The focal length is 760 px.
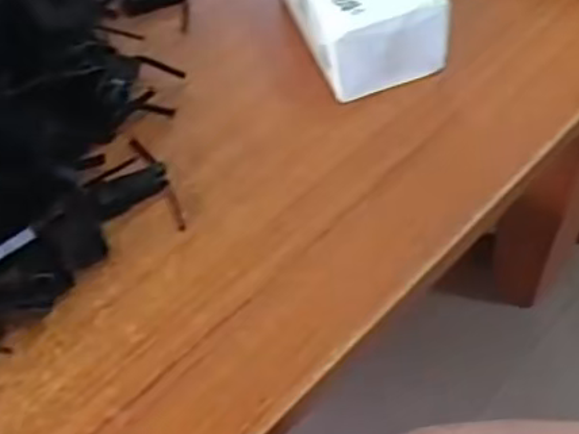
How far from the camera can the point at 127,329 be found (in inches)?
18.16

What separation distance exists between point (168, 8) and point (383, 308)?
11.86 inches

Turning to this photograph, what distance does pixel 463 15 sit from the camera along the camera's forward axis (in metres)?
0.559

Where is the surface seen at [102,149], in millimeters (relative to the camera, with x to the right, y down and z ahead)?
(-120, -47, 520)

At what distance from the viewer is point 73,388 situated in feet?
1.461

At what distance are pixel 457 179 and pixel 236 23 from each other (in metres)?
0.215

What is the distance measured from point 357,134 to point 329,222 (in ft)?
0.230

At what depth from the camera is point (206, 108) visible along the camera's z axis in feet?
1.754

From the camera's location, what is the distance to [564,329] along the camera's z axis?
1057mm

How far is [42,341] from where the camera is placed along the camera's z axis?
46.0cm

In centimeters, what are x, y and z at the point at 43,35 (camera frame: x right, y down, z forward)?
(-15.4, -11.8, 50.1)

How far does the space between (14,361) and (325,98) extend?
0.826ft

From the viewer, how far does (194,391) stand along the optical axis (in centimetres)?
43.8

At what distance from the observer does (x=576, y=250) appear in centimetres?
105.4

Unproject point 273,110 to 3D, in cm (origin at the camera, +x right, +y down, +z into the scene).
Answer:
(-0.8, -7.6, 53.2)

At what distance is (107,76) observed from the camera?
52.6 cm

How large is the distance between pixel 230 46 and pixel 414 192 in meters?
0.184

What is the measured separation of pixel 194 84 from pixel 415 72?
15.8 centimetres
